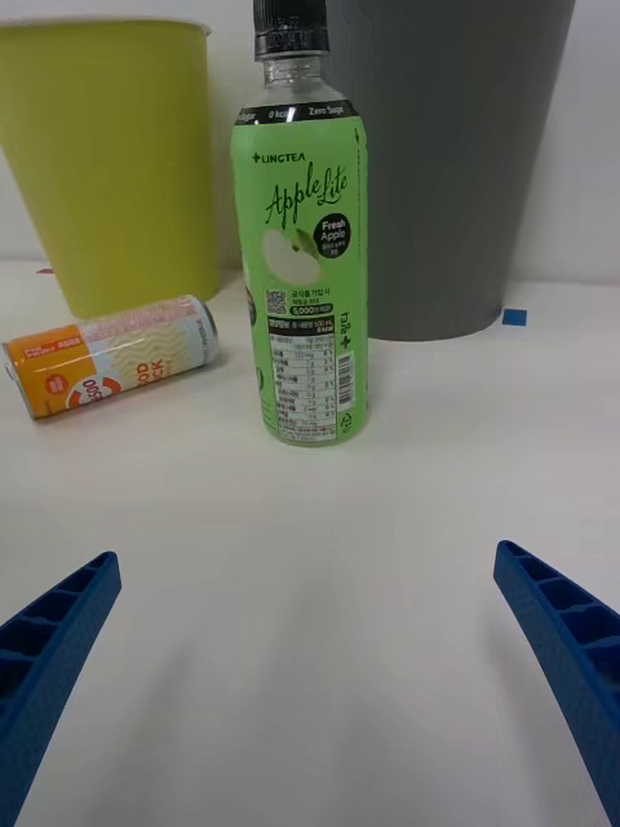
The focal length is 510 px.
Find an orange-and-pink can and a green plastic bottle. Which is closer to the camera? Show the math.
Orange-and-pink can: pixel (111, 357), depth ~ 32.7 cm
Green plastic bottle: pixel (300, 244), depth ~ 22.6 cm
Compare the depths: 22.6 < 32.7
Closer to the camera: green plastic bottle
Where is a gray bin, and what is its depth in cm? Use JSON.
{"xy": [446, 154], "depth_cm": 32.0}
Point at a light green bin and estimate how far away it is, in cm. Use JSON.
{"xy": [102, 154], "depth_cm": 39.8}
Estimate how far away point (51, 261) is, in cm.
46.9
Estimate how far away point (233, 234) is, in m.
0.584
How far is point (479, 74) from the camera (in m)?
0.295
